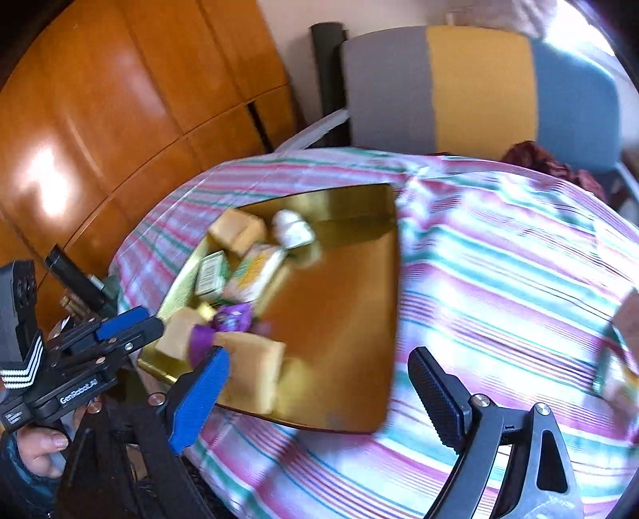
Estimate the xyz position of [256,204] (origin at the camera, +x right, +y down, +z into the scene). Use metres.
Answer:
(-0.092, -0.112, 0.350)

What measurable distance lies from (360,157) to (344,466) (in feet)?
1.64

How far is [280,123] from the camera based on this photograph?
1154 millimetres

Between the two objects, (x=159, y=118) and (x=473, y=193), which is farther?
(x=159, y=118)

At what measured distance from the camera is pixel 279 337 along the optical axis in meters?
0.25

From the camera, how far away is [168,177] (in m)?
0.82

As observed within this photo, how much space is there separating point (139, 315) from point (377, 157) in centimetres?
46.8

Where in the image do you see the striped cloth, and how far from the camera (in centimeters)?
[499,279], 21.4 centimeters

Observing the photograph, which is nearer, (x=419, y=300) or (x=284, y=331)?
(x=419, y=300)

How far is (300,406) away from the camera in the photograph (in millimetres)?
199

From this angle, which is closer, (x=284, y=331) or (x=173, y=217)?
(x=284, y=331)

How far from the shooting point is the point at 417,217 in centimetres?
30.7

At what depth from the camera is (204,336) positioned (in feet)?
0.76

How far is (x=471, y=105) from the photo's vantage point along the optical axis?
537 millimetres

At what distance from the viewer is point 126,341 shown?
0.13 meters

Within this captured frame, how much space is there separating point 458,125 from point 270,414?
0.94m

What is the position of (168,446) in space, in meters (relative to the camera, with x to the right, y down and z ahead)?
(-0.043, 0.048, 0.048)

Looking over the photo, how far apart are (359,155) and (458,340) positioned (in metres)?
0.41
